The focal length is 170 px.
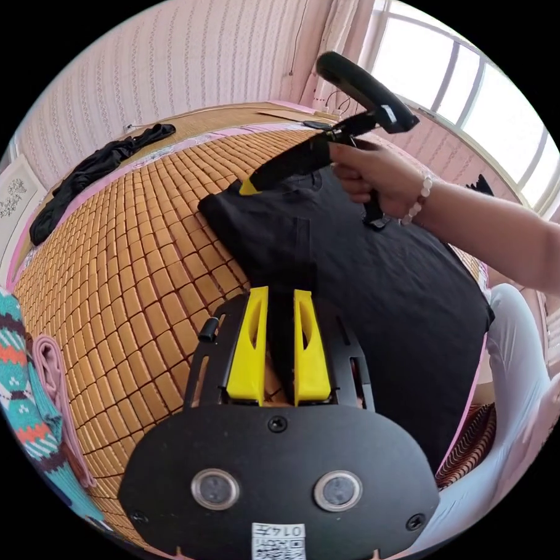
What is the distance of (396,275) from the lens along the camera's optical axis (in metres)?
0.24

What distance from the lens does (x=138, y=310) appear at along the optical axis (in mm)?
174

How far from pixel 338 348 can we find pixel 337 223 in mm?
259

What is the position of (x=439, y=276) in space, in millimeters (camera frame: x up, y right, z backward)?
(12, 320, -258)

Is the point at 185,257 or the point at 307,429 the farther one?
the point at 185,257

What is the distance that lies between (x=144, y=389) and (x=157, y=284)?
12.9cm

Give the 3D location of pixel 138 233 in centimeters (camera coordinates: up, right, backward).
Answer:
(8.1, -24.1, -23.4)

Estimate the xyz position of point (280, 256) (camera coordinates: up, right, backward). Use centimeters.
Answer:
(3.2, 0.0, -23.6)

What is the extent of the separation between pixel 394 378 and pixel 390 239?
0.24m

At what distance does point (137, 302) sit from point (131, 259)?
79 millimetres

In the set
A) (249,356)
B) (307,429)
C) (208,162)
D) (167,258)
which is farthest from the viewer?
(208,162)

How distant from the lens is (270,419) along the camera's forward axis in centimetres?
4.5

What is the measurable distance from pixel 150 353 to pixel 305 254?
0.775 feet

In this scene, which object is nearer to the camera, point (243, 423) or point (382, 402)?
point (243, 423)

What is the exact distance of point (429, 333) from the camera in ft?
0.65

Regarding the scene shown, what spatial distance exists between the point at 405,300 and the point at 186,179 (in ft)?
1.59

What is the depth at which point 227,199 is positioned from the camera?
286 millimetres

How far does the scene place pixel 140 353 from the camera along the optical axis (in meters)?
0.15

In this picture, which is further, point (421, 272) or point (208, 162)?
point (208, 162)

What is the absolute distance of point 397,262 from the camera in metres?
0.26

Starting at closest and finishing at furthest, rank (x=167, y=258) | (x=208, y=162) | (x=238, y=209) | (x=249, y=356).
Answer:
(x=249, y=356) < (x=167, y=258) < (x=238, y=209) < (x=208, y=162)

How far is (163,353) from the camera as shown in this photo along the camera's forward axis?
0.15m

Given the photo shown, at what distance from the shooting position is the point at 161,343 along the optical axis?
161 millimetres
